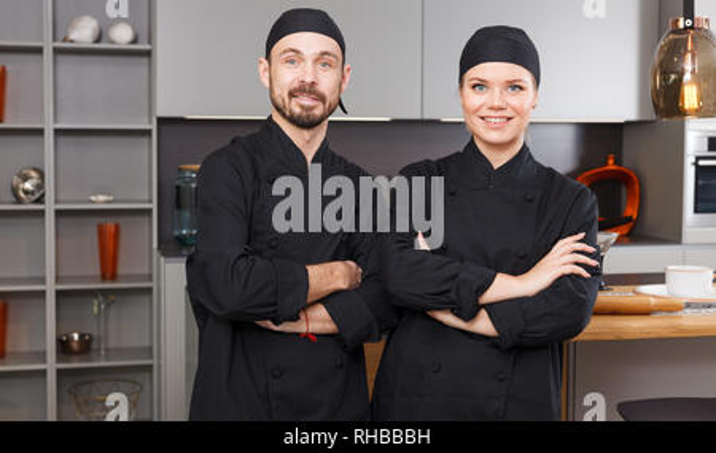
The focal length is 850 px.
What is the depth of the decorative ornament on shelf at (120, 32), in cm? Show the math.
Edge pixels: (107, 32), (136, 32)
Actual span ≈ 13.5 cm
Span in pixels = 136 − 107 = 29 px
Distance from the camera = focal length × actual span ÷ span in pixels = 850 × 13.5 ÷ 29 = 395.7 cm
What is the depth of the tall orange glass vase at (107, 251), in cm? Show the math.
Edge pixels: (108, 221), (108, 281)
Actual span ≈ 28.4 cm
Span in pixels = 281 − 221 = 60 px
Distance from the camera = focal length × actual span ÷ span in pixels = 850 × 28.4 ÷ 60 = 402.3 cm
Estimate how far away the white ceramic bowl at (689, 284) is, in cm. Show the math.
Edge pixels: (665, 281), (712, 281)
Actual span ≈ 13.5 cm
Span in pixels = 712 − 665 = 47 px
Distance from the camera = focal length × actual span ÷ span in pixels = 850 × 13.5 ÷ 47 = 244.1 cm
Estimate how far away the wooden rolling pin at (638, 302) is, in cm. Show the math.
Edge pixels: (595, 303), (684, 303)
Actual span ≈ 23.7 cm
Span in pixels = 684 − 595 = 89 px
Distance from the camera = focal length × actual span ÷ span in pixels = 850 × 23.7 ÷ 89 = 226.3 cm
